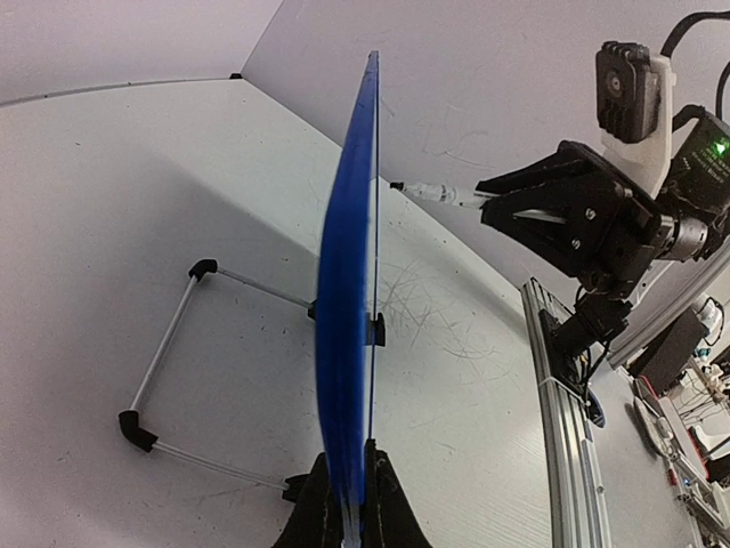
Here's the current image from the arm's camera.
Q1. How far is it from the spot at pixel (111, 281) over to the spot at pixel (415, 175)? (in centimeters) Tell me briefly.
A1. distance from the spot at pixel (111, 281) to the spot at pixel (415, 175) is roughly 60.5 centimeters

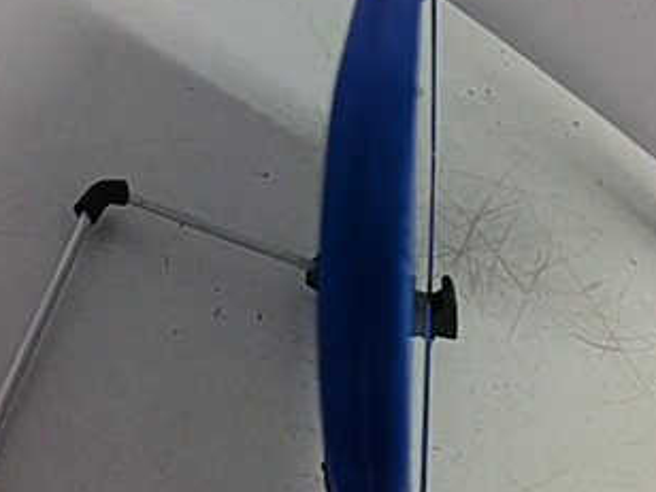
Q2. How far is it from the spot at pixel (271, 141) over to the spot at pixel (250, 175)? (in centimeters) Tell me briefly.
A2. distance from the spot at pixel (271, 141) to the spot at pixel (250, 175) is roughly 3.5 centimeters

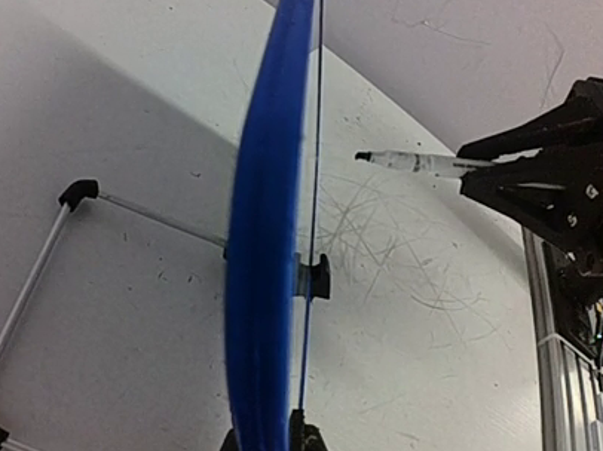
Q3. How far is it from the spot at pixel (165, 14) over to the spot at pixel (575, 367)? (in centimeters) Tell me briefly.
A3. distance from the spot at pixel (165, 14) to the spot at pixel (575, 367) is roughly 57.1 centimeters

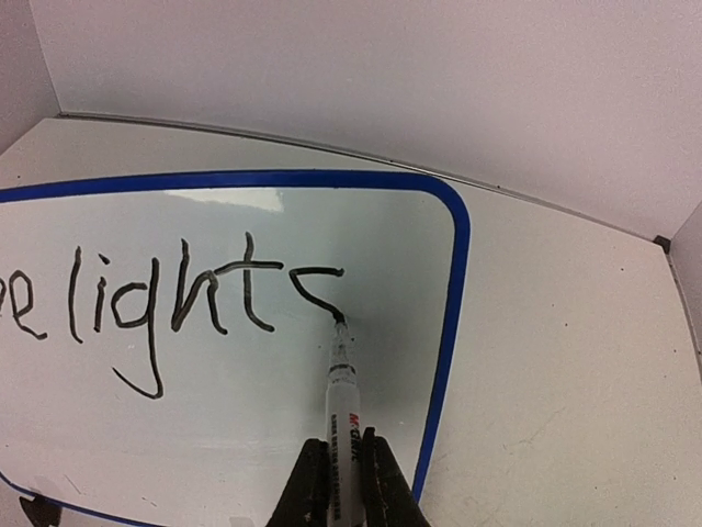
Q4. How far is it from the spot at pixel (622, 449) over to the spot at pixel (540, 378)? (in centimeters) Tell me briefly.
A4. distance from the spot at pixel (622, 449) to the spot at pixel (540, 378) is roughly 11.0 centimeters

